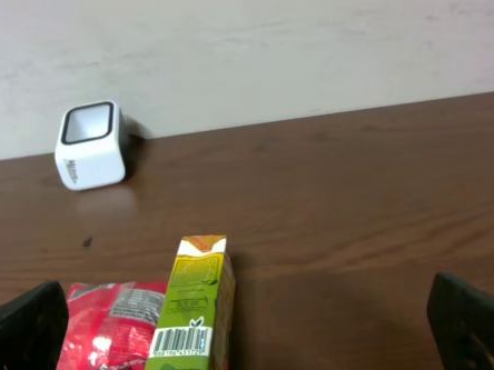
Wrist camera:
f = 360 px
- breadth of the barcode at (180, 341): 1.6 cm
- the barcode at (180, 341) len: 3.4 cm
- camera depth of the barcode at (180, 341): 21.5 cm
